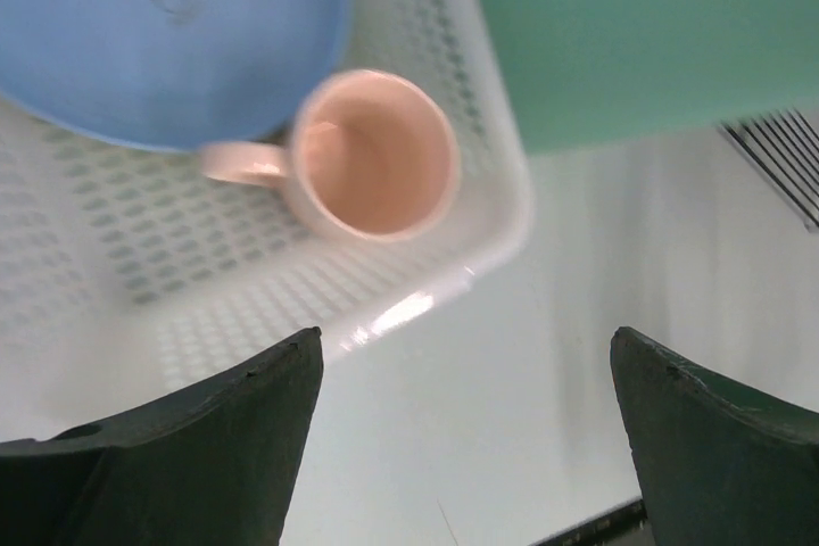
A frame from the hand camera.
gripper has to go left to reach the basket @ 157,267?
Yes.

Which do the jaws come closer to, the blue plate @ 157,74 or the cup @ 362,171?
The cup.

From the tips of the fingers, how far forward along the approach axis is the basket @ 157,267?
Approx. 10.4 cm.

